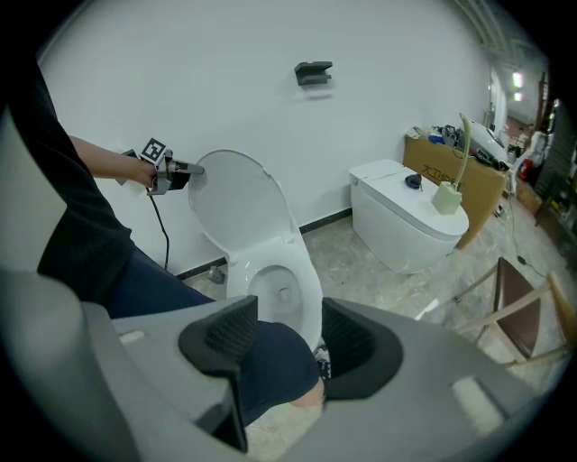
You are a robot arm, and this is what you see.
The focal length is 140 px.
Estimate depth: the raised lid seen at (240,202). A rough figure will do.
Approximately 52 cm.
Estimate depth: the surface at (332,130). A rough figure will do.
Approximately 71 cm.
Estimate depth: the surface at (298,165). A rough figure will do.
Approximately 81 cm.
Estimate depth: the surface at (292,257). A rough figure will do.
Approximately 52 cm.
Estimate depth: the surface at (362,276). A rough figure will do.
Approximately 80 cm.
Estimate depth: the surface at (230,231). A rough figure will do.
Approximately 58 cm.
